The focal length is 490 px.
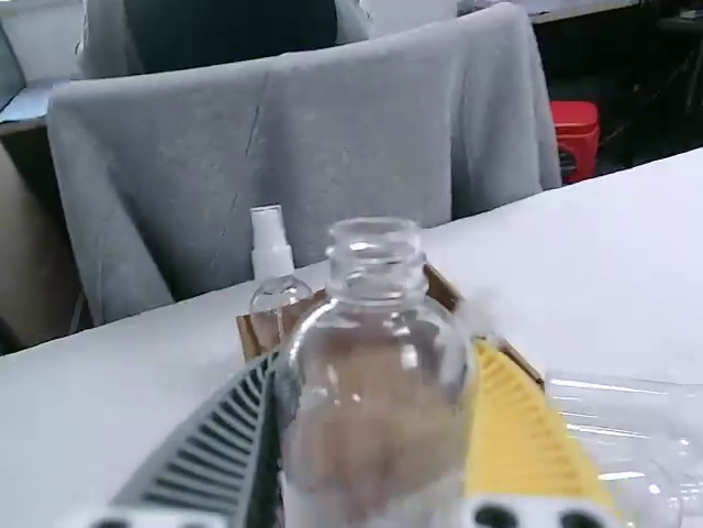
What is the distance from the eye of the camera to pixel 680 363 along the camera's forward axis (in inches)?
13.96

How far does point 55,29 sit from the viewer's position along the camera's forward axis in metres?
1.594

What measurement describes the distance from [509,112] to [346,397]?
0.493 m

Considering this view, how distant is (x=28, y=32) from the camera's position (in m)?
1.568

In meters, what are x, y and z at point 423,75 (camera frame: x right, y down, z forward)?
(0.066, -0.176, 0.460)

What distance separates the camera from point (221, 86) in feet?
1.375

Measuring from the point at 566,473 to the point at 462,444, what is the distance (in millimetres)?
24

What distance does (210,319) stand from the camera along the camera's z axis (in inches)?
18.27

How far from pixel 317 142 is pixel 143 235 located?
0.631 ft

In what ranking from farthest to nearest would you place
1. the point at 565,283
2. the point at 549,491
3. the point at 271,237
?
the point at 565,283 > the point at 271,237 > the point at 549,491

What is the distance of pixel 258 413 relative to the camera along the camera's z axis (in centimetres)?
9.7

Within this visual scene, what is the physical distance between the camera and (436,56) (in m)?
0.462

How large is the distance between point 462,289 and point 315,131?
0.197 metres

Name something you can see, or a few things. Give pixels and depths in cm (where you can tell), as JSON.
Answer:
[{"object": "clear open-necked bottle", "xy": [368, 385]}, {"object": "grey-draped chair", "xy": [308, 155], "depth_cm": 45.3}]

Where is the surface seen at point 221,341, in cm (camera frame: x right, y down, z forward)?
(-11.5, 6.7, 43.5)

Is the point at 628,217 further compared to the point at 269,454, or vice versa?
the point at 628,217

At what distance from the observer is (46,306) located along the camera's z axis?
45.75 inches

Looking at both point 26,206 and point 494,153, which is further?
point 26,206
